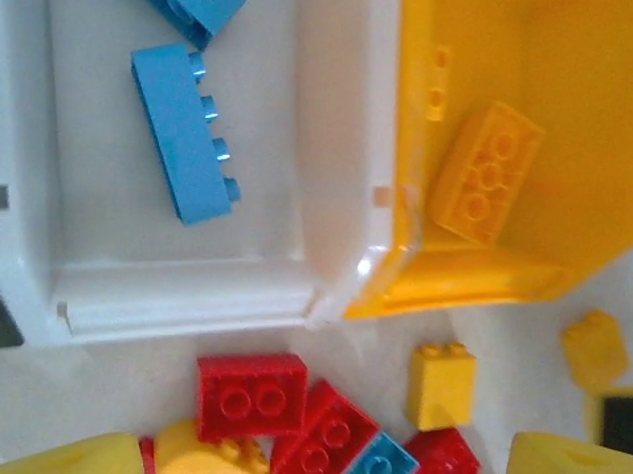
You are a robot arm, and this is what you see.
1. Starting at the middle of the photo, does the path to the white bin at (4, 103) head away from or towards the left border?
Towards.
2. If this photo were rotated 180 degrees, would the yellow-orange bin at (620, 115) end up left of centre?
Yes.
